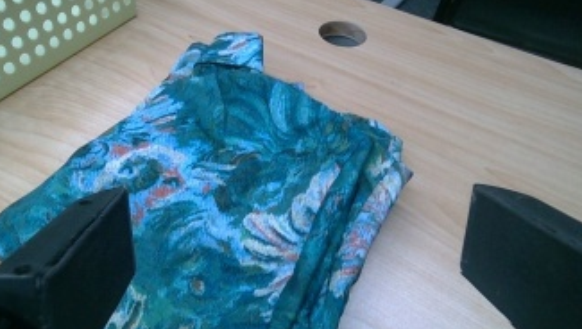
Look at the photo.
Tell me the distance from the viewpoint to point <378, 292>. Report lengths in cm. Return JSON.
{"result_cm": 23.6}

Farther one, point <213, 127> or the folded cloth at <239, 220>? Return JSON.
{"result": "point <213, 127>"}

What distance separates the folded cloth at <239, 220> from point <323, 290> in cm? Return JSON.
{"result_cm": 6.5}

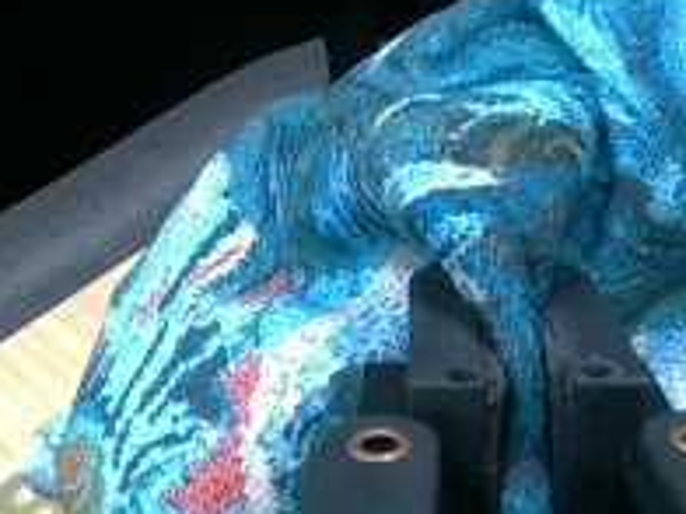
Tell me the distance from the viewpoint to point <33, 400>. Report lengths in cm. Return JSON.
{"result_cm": 43.9}

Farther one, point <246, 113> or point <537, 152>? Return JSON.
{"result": "point <246, 113>"}

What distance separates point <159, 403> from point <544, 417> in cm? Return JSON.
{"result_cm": 5.1}

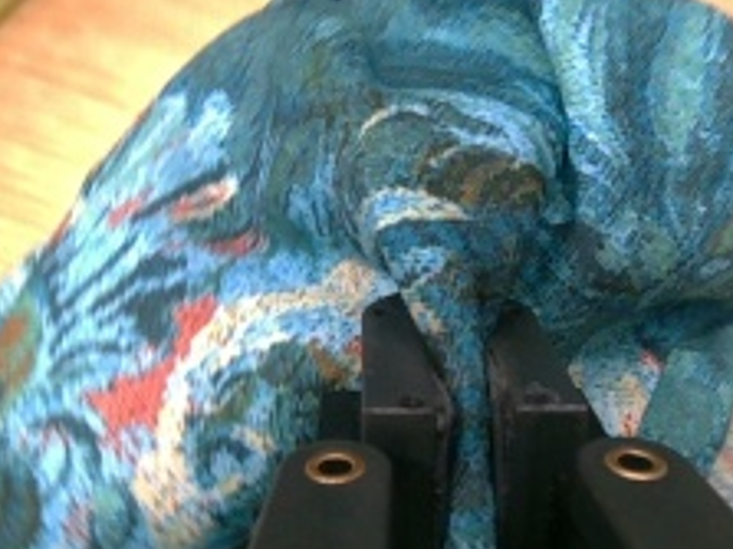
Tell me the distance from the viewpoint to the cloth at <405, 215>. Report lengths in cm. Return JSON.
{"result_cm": 8.7}

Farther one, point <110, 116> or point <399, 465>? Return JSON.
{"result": "point <110, 116>"}

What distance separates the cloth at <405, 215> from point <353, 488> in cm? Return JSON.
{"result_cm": 3.5}

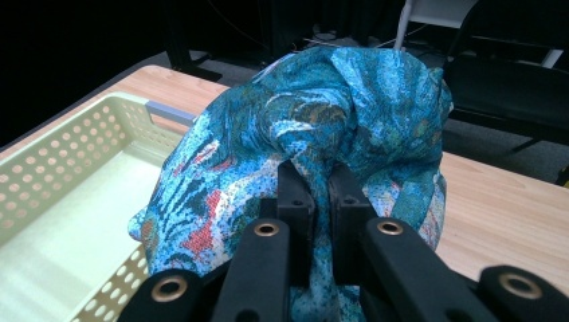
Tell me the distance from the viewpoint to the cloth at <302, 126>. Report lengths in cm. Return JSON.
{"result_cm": 9.2}

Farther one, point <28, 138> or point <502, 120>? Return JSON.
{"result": "point <502, 120>"}

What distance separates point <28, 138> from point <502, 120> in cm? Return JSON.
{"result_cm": 113.5}

